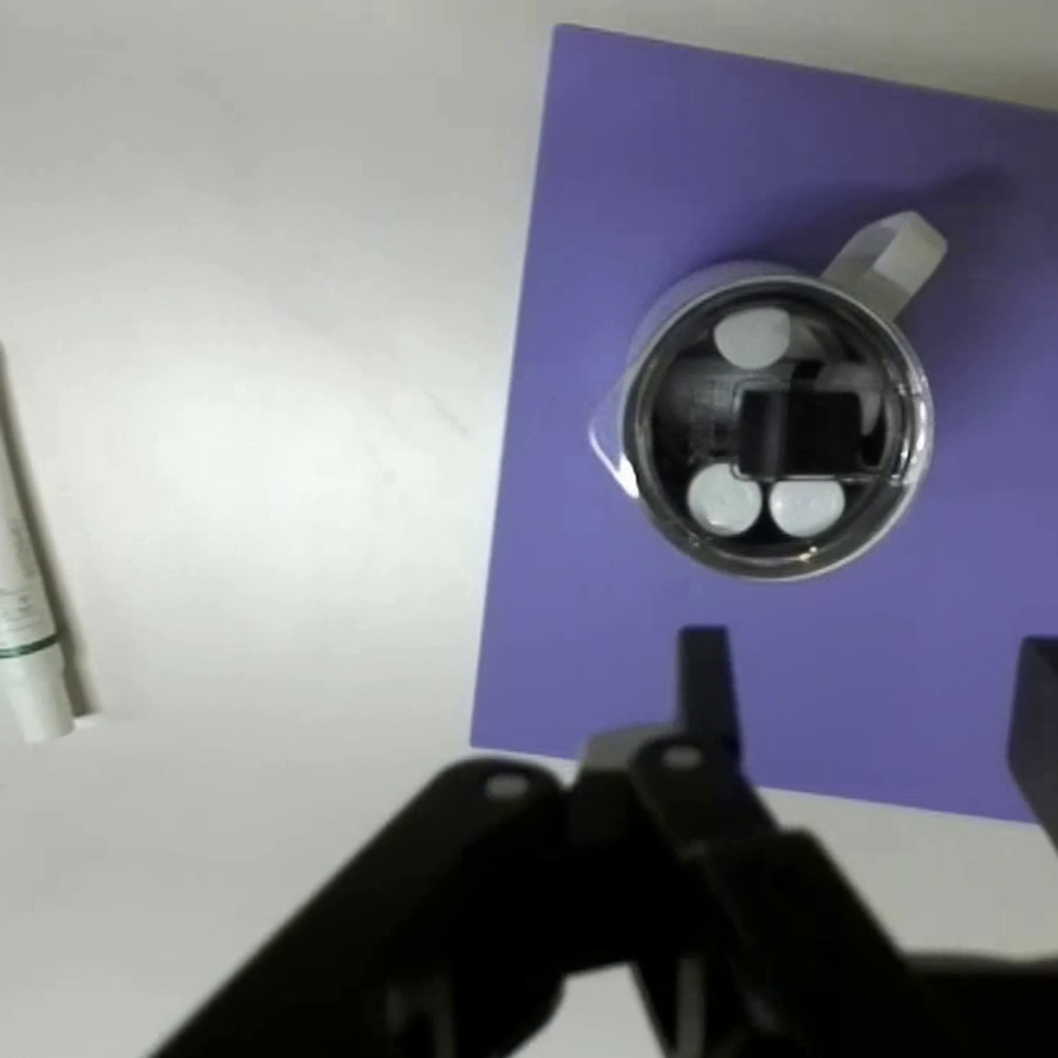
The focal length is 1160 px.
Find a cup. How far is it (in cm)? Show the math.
Position in the image: (660, 440)
Opposite edges: (604, 465), (925, 375)
Span in pixels = √((925 − 604)² + (465 − 375)²) = 333 px
True span ≈ 9.0 cm
Depth = focal length × true span ÷ span in pixels = 1160 × 9.0 ÷ 333 = 31.4 cm
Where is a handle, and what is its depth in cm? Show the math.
Position in the image: (892, 255)
Opposite edges: (858, 297), (924, 218)
Span in pixels = √((924 − 858)² + (297 − 218)²) = 103 px
True span ≈ 2.9 cm
Depth = focal length × true span ÷ span in pixels = 1160 × 2.9 ÷ 103 = 32.7 cm
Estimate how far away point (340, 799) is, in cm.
45.9
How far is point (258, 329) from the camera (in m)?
0.402
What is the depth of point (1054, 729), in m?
0.158
